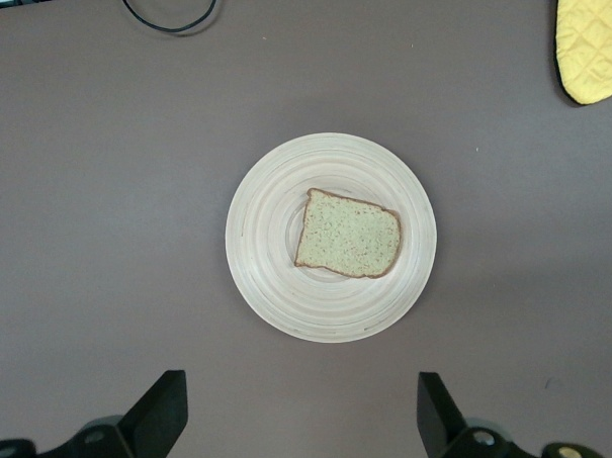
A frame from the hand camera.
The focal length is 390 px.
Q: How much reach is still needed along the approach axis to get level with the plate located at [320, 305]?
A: Approximately 41.9 centimeters.
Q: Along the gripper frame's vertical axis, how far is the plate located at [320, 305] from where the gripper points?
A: 6.3 centimeters down.
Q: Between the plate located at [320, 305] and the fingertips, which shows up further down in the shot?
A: The fingertips.
